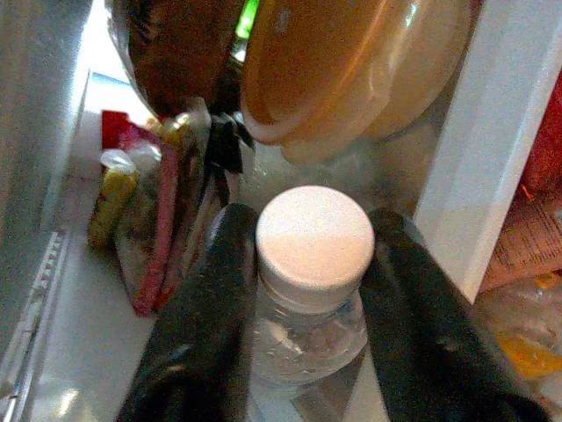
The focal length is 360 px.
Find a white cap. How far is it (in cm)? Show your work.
Position in the image: (314, 236)
Edge pixels: (315, 185), (315, 312)
Size in the image = 312 - 185 = 127 px
Real size ≈ 3.2 cm
Depth = focal length * real size / size in the image = 360 * 3.2 / 127 = 9.1 cm
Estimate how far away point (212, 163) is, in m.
0.34
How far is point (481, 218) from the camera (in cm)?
13.5
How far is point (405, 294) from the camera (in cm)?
6.8
